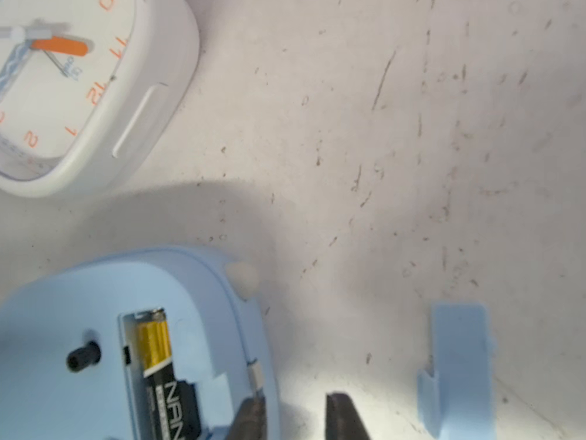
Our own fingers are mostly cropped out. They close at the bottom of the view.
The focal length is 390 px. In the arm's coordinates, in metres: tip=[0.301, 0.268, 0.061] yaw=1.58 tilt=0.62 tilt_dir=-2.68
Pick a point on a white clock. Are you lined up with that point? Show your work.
White clock: pixel (43, 36)
Where the gripper would land if it went straight down: (333, 358)
Error right in the image ≈ -0.092 m
Error up in the image ≈ 0.103 m
Image right, in the arm's axes = (cos(yaw), sin(yaw)) = (cos(1.58), sin(1.58)) = (-0.009, 1.000)
Image up, in the arm's axes = (-sin(yaw), cos(yaw)) = (-1.000, -0.009)
Move = error right × image right + error up × image up = -0.092 × (-0.009, 1.000) + 0.103 × (-1.000, -0.009) = (-0.102, -0.093) m
Target = tip + move = (0.301, 0.268) + (-0.102, -0.093) = (0.199, 0.175) m
Distance to move = √((-0.102)² + (-0.093)²) = 0.138 m
Lined up (within 0.02 m)? 0.138 ≥ 0.02, so no
